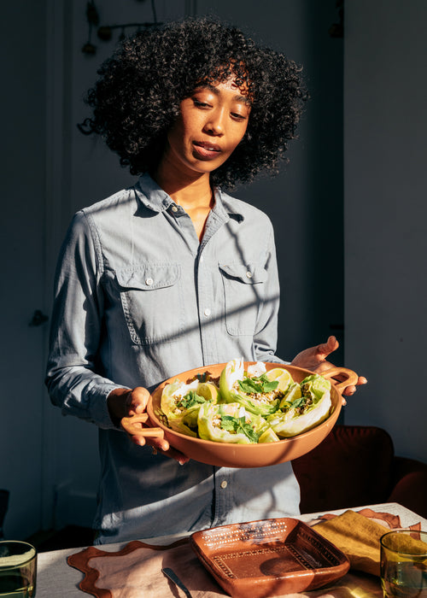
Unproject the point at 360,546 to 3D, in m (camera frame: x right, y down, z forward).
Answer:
(0.27, 0.45, 1.04)

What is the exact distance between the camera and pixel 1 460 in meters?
2.78

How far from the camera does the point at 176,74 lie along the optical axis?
1285 millimetres

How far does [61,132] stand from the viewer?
10.0 ft

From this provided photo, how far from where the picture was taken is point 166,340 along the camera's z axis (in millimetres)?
1229

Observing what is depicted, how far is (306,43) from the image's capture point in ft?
9.07

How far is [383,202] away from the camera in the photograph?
2.38 metres

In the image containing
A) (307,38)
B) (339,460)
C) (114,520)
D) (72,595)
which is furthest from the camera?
(307,38)

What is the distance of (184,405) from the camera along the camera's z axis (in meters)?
1.00

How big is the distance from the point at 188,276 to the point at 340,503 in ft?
4.41

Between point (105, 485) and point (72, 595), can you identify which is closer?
point (72, 595)

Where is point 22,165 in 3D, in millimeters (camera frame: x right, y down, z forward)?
(-974, -682, 2889)

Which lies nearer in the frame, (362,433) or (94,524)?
(94,524)

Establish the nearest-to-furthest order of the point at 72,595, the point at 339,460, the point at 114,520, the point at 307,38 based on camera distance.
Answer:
the point at 72,595
the point at 114,520
the point at 339,460
the point at 307,38

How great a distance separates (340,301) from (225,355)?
1.63 metres

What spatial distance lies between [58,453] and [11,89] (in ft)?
6.33

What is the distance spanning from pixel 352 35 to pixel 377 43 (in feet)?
0.45

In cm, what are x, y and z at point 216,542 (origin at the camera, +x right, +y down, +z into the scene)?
(1, 43, 100)

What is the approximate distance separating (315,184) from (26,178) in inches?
58.2

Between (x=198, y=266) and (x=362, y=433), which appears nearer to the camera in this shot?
(x=198, y=266)

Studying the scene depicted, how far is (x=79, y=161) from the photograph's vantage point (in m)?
3.11

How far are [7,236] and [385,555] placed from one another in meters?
2.43

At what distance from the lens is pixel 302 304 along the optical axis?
287 centimetres
